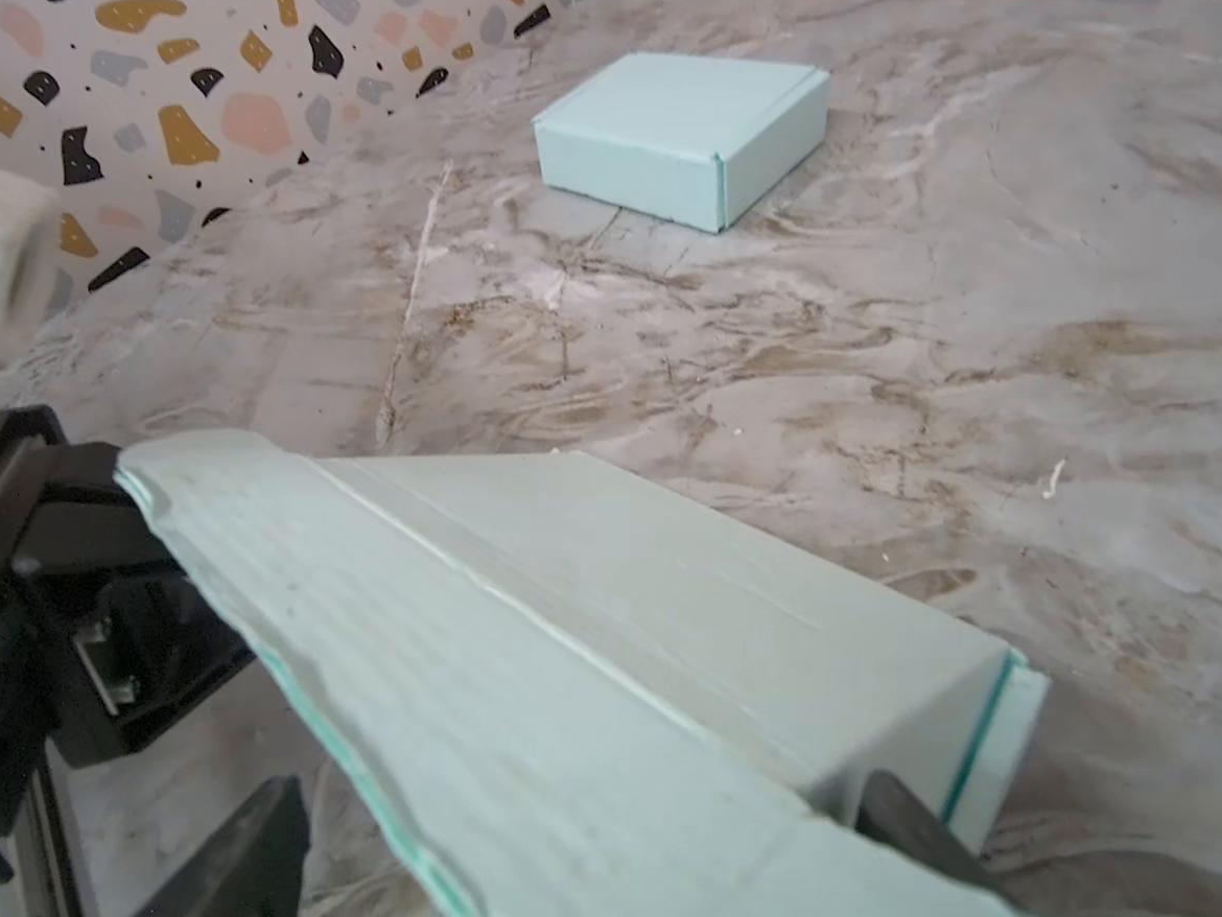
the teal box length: 0.170m
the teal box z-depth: 0.395m
